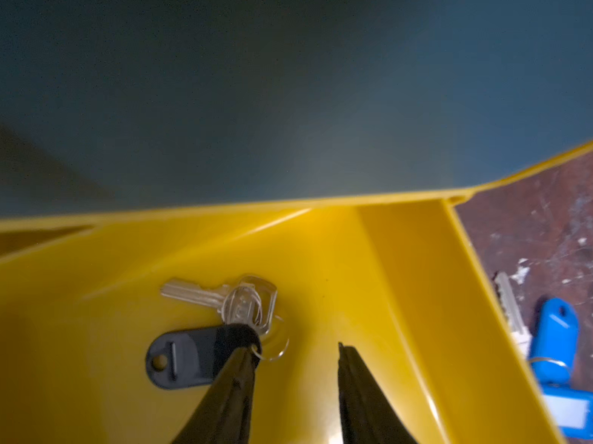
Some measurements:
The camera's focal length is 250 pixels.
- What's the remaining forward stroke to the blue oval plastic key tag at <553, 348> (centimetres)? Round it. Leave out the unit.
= 3
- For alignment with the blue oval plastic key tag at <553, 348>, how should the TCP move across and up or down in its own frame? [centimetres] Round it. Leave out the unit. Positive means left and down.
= -14, 3
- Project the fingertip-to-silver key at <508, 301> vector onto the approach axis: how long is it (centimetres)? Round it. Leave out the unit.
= 4
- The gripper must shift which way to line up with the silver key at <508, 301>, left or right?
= right
